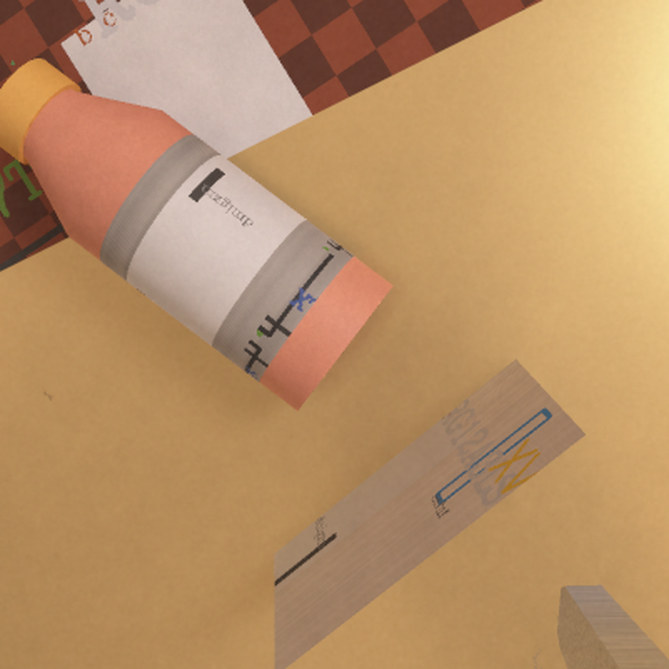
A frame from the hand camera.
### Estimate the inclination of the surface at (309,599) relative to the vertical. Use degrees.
12

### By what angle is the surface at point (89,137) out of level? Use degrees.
29

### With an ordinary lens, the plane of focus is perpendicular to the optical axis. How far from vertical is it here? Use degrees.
84

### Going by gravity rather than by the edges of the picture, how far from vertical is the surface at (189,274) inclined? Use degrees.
71

